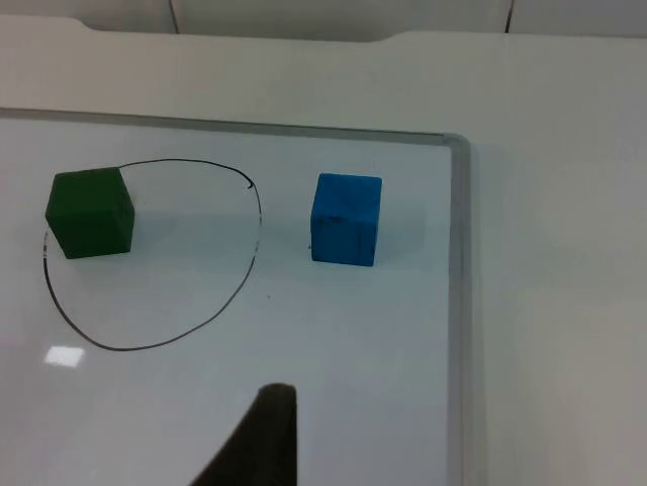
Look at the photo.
Input: Sweeping your eyes across the image from right to left, which do you reach first, the green cube @ (91, 213) or the blue cube @ (346, 219)?
a: the green cube
b: the blue cube
Output: b
Input: Once the photo is flipped top to bottom, which side of the frame holds the green cube @ (91, 213), left or right?
a: left
b: right
Output: a
